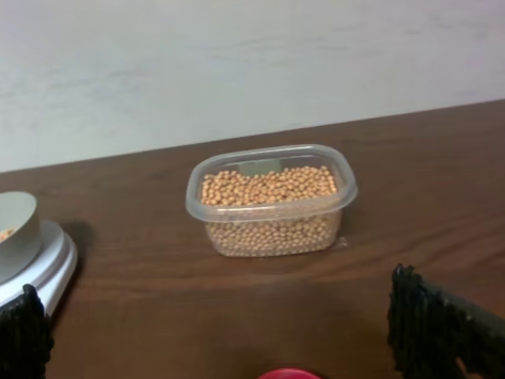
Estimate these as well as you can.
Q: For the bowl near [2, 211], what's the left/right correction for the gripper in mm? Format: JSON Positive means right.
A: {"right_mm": -231}
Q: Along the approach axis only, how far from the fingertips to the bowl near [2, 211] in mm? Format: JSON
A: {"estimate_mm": 268}
